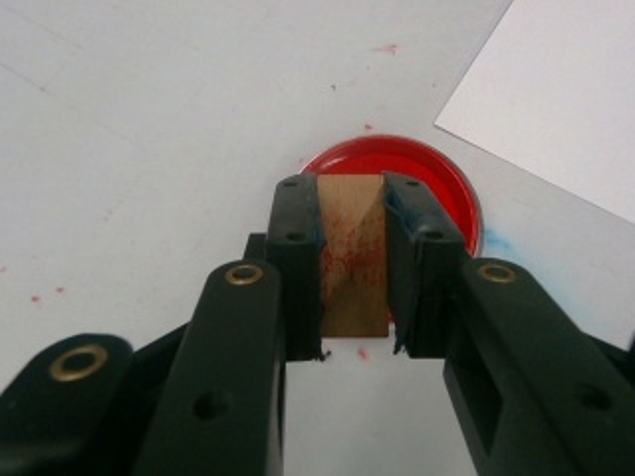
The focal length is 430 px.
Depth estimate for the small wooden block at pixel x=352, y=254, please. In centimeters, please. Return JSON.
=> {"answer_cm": 10.6}
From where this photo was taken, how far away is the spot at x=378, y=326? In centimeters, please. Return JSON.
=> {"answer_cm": 10.6}
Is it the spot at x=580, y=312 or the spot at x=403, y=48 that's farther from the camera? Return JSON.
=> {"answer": "spot at x=403, y=48"}
